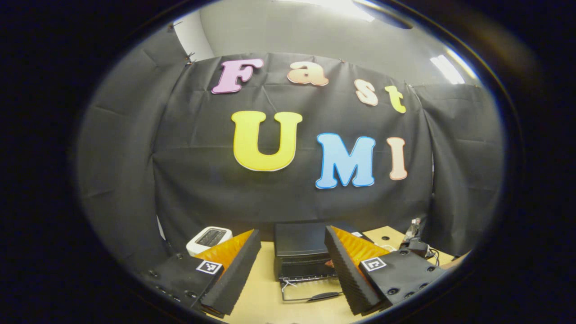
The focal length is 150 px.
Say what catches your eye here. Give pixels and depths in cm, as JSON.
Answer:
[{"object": "black electric oven", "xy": [300, 245], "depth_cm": 40.2}, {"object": "white appliance", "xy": [209, 238], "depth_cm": 41.9}]

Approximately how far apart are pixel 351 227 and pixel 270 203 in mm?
402

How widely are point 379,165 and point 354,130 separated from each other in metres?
0.282

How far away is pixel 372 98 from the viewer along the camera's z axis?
2.491 feet

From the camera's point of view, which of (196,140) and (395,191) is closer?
(196,140)

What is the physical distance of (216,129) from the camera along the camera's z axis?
2.110 ft

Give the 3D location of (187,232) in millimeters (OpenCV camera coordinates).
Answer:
(-611, 461, 620)

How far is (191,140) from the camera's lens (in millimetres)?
622

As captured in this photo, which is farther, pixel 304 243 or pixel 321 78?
pixel 321 78

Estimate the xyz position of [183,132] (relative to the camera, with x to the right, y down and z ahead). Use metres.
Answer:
(-0.569, -0.201, 0.614)

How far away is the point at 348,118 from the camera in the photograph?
0.728 metres

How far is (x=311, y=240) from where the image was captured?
43.7 centimetres

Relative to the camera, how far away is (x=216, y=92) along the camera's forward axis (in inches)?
25.67

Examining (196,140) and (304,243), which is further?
(196,140)

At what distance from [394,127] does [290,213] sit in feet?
3.033

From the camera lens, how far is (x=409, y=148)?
757mm

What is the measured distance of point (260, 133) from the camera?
0.681 m

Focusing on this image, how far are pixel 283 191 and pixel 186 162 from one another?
1.761 feet
